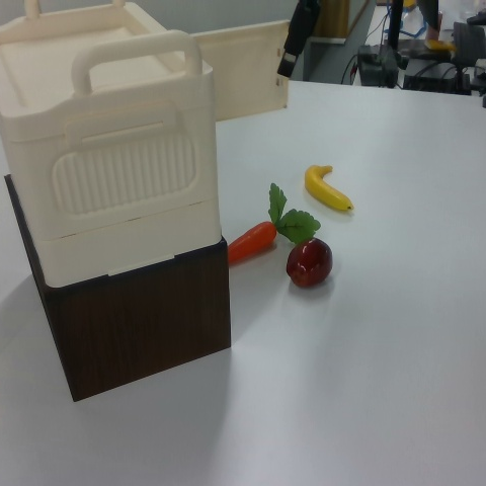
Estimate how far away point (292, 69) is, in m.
0.92
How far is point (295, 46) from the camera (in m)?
0.87
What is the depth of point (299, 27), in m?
0.86
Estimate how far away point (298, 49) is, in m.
0.87
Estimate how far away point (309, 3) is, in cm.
86.9
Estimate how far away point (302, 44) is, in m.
0.87
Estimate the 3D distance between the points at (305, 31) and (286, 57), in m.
0.05
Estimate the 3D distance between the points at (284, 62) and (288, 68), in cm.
1.1
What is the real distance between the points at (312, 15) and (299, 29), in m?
0.03
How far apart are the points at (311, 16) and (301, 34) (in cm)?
2.8
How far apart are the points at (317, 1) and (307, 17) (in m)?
0.04
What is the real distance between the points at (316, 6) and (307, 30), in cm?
4.3
